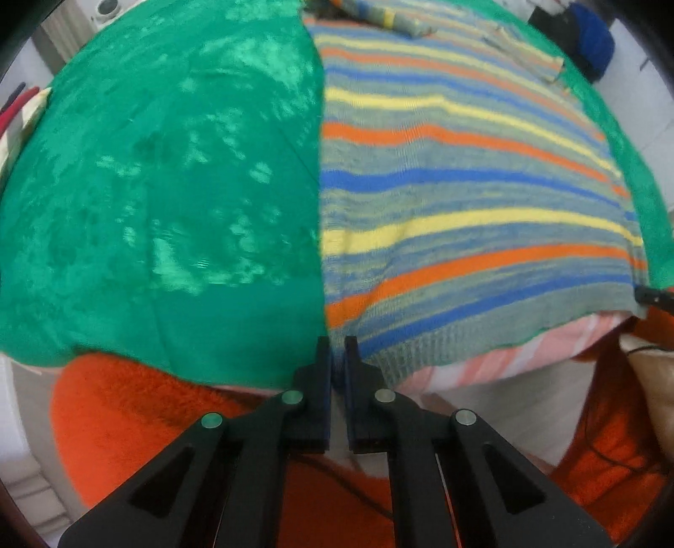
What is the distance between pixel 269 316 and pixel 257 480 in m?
0.08

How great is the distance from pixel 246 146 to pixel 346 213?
0.07 metres

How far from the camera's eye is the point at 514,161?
0.425 ft

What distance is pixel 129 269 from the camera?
4.53 inches

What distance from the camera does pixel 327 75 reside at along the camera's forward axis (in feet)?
0.42

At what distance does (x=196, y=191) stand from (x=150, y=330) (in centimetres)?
8.1

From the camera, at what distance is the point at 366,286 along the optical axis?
120 millimetres

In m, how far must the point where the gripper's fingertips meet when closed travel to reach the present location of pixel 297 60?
0.19

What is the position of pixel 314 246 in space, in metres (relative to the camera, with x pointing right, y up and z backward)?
(-0.009, 0.015, -0.121)

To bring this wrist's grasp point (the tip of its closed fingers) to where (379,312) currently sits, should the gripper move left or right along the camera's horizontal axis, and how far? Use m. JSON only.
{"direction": "right", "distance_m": 0.022}

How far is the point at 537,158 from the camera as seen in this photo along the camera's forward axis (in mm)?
131

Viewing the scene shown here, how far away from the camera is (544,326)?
0.12 m

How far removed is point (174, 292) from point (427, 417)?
127 millimetres

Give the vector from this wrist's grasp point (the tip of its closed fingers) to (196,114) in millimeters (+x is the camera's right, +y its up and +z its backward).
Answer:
(-92, 146, -1)

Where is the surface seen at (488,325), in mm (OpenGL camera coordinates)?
(83, -25, -120)

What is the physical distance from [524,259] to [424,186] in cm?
7.5

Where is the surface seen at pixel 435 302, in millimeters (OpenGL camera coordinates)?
(49, -11, -120)

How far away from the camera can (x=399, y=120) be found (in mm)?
126

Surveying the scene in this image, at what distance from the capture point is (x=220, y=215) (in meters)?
0.12

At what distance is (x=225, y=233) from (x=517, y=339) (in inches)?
6.75

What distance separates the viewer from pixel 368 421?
0.238 feet

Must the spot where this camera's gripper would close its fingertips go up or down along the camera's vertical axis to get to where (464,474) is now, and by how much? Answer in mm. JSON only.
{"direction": "down", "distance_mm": 18}
